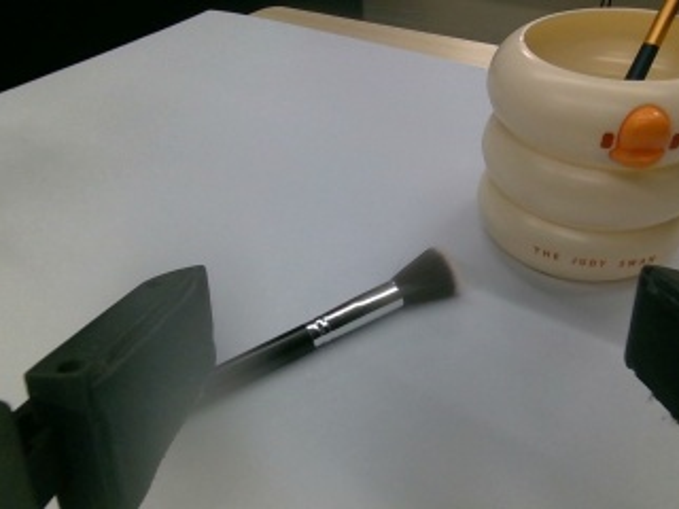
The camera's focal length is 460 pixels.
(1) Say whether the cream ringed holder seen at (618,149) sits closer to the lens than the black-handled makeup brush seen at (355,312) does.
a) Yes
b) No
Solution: a
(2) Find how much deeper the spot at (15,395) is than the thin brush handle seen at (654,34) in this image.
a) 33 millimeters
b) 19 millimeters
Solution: a
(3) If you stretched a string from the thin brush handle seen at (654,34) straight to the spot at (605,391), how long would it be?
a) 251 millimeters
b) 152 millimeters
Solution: b
